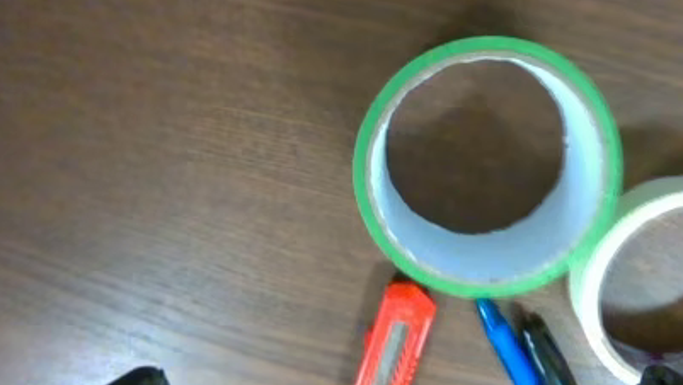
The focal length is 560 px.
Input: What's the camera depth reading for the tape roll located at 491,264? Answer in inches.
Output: 8.4 inches
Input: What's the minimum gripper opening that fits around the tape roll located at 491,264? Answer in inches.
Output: 3.5 inches
